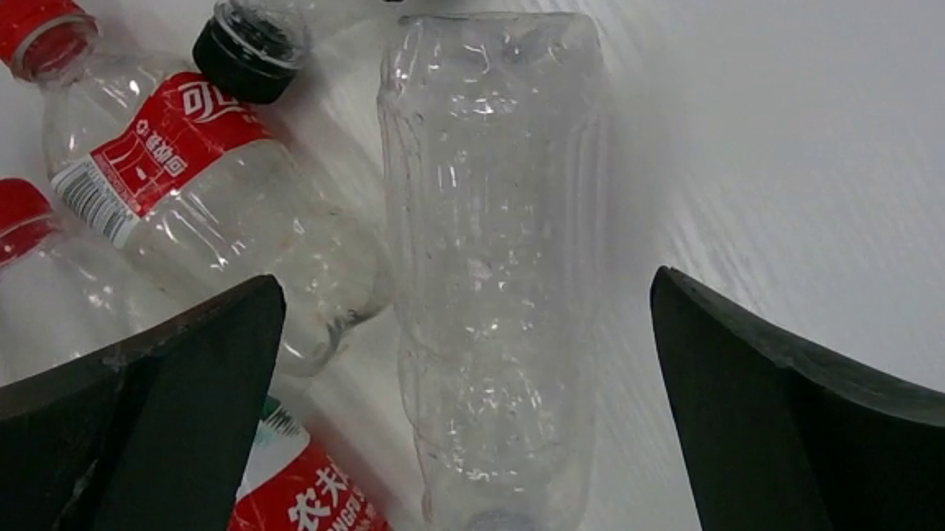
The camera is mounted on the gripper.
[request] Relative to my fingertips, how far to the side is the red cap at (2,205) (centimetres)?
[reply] 15.7 centimetres left or so.
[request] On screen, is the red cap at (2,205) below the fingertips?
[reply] No.
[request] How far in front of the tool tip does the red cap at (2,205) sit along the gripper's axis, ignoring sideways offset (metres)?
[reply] About 0.056 metres.
